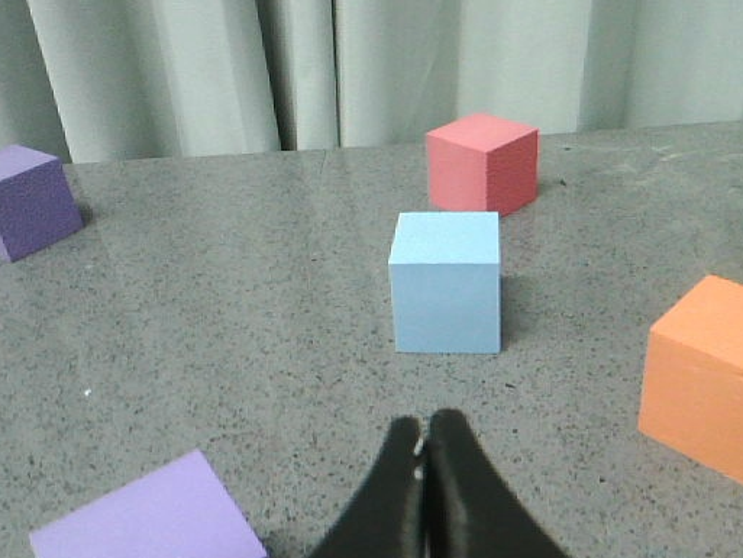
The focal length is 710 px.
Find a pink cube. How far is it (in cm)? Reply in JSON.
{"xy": [480, 155], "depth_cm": 51.2}
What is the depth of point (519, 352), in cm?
40.7
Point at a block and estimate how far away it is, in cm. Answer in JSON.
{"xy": [735, 354], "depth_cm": 30.1}
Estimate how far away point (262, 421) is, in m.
0.368
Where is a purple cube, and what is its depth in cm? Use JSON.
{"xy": [19, 206], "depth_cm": 51.4}
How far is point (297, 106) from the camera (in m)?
0.669
